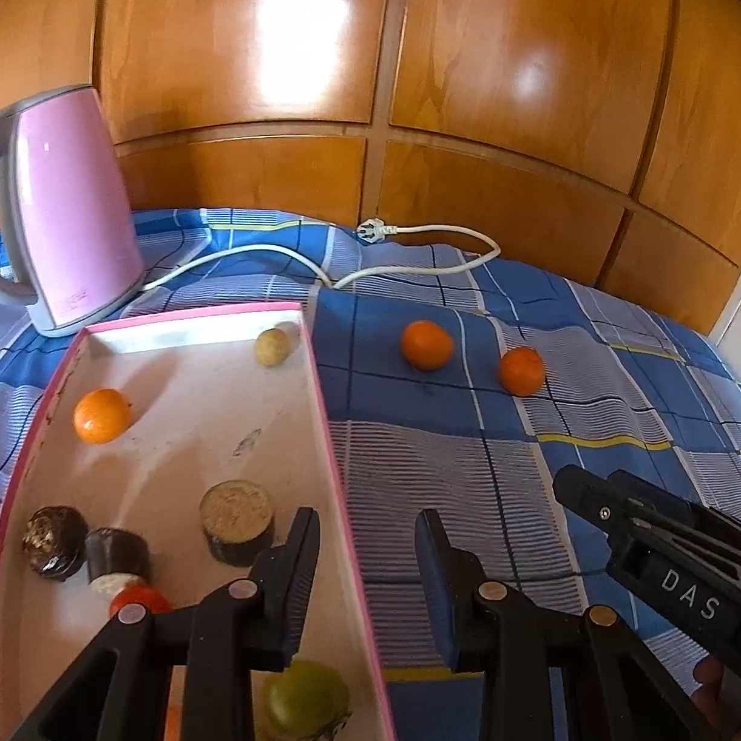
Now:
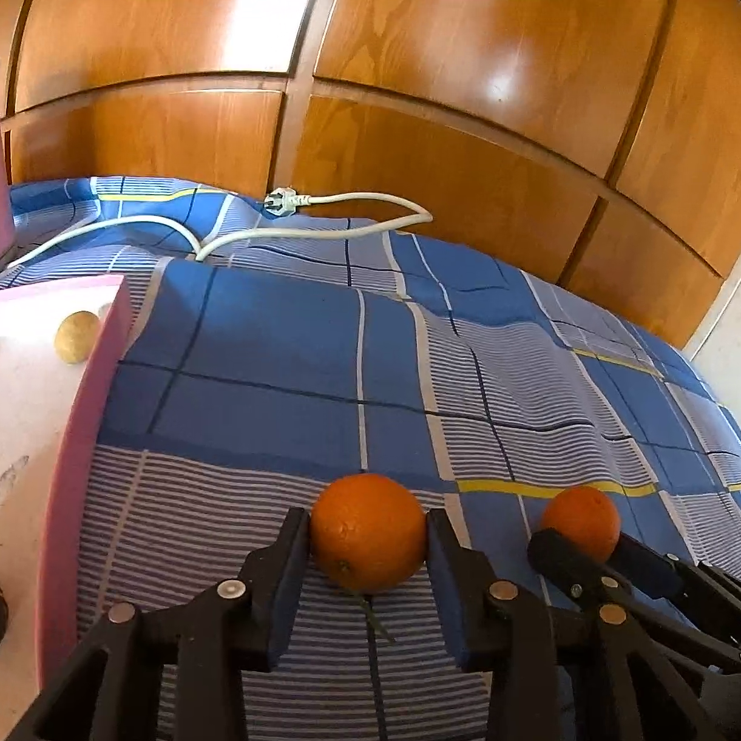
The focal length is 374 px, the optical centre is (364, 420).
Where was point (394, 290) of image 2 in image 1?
[476, 306]
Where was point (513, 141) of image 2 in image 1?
[553, 171]
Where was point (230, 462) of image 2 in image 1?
[404, 426]
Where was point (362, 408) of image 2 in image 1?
[473, 392]
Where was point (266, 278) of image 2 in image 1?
[391, 302]
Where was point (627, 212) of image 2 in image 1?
[650, 219]
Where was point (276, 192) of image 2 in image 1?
[367, 223]
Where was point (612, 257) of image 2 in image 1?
[640, 260]
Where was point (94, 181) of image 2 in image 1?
[204, 212]
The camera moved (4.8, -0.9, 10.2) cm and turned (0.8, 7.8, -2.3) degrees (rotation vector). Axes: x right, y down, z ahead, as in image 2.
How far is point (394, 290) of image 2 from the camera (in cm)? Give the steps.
In image 1: (476, 306)
Lens distortion: too large to triangulate
Depth ~ 27.6 cm
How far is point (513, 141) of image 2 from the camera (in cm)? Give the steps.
In image 1: (553, 171)
Lens distortion: too large to triangulate
Depth ~ 30.5 cm
